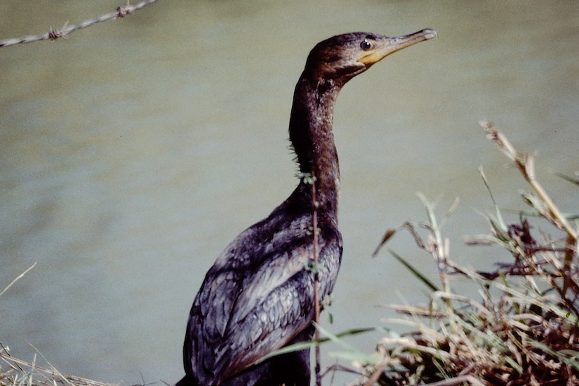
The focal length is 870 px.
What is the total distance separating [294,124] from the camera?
9.87ft

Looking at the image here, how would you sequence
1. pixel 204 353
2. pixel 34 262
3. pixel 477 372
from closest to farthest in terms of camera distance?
pixel 477 372 → pixel 204 353 → pixel 34 262

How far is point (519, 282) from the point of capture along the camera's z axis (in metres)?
2.09

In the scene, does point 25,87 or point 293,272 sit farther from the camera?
point 25,87

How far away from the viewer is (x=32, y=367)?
2.93 m

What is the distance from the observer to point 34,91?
12.7 feet

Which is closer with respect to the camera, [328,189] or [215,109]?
[328,189]

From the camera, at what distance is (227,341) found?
8.80ft

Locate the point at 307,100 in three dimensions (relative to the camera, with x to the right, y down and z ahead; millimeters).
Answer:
(61, -321, 2998)

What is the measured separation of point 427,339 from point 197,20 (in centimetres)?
230

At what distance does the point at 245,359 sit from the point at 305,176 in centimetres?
62

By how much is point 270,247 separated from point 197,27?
1.42 m

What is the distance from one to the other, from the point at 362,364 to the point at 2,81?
8.12 feet

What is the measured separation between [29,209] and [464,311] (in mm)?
2176

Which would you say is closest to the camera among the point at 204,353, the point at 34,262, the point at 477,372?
the point at 477,372

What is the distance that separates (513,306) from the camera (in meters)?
2.15

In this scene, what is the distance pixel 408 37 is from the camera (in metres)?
2.93

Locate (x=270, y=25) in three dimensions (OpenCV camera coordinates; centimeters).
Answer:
(-8, -73, 377)

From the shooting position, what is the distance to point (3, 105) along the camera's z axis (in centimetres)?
388

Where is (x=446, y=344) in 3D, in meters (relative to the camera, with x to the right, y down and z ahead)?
(0.37, 0.35, 2.02)

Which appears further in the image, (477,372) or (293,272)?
(293,272)

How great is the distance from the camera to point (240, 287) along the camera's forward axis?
2.80 meters

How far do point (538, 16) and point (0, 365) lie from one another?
2.49m
